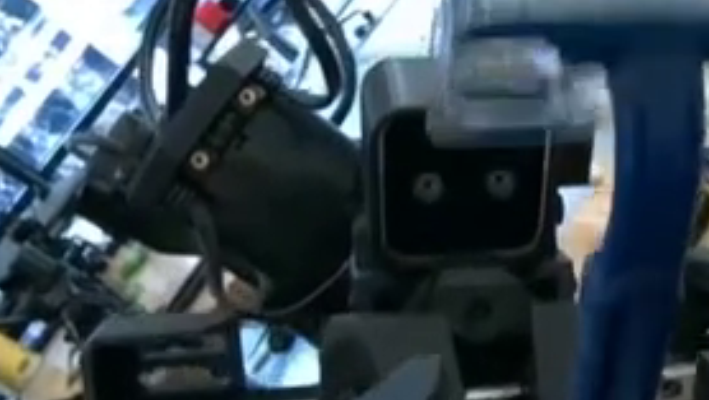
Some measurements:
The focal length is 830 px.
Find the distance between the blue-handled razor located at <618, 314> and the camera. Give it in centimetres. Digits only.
8.4

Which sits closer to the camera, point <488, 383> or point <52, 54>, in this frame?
point <488, 383>

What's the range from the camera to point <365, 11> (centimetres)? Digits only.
509.7

